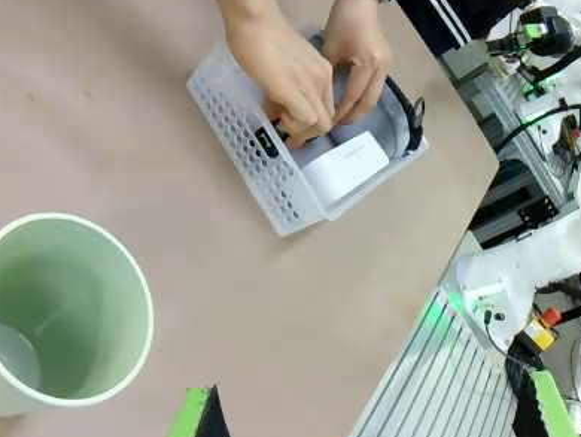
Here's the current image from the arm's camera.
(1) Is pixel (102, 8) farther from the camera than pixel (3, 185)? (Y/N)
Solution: Y.
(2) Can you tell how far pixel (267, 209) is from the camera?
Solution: Maybe 558 millimeters.
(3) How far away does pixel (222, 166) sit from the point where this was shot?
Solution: I'd say 546 millimeters.
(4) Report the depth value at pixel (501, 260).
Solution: Pixel (501, 260) sits about 968 millimeters away.
